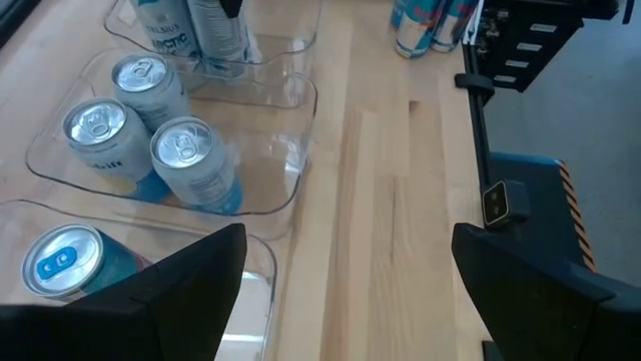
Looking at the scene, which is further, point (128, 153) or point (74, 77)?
point (74, 77)

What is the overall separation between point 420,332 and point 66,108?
54.1 centimetres

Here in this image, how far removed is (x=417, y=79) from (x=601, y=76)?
6.313 ft

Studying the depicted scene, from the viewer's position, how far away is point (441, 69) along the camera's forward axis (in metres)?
0.52

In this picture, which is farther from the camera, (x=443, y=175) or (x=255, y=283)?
(x=443, y=175)

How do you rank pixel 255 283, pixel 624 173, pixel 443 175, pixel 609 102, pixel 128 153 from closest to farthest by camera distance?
pixel 128 153 → pixel 255 283 → pixel 443 175 → pixel 624 173 → pixel 609 102

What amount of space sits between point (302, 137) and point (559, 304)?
0.40 m

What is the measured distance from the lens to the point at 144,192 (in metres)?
0.36

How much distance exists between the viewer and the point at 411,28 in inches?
19.10

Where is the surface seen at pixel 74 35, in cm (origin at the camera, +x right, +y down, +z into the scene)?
(-40.1, -23.9, 51.8)

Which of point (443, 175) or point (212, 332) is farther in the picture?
point (443, 175)

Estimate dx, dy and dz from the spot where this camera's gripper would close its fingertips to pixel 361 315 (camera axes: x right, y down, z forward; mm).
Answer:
(30, 120, 233)

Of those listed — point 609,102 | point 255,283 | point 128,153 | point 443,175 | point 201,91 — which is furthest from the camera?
point 609,102

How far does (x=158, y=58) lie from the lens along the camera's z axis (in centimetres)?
33.5

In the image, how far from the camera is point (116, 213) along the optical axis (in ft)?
1.25

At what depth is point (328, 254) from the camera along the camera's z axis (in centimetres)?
37.1

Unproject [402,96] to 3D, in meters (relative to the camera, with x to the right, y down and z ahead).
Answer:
(0.118, -0.130, 0.485)

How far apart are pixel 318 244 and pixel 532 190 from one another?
134.3cm

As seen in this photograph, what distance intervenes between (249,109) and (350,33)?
0.23 metres

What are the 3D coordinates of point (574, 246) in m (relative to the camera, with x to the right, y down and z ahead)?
(0.985, 0.244, 1.259)

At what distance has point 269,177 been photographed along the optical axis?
414mm

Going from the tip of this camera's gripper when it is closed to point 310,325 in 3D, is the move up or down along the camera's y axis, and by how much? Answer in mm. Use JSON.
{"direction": "down", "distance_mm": 128}

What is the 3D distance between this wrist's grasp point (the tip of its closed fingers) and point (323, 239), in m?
0.27

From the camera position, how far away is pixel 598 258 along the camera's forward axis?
127.6 centimetres

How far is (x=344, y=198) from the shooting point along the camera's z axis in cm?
40.4

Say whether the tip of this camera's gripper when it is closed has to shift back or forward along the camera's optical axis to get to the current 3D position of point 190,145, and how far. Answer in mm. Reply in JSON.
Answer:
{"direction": "forward", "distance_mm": 179}

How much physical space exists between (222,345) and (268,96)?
1.072 feet
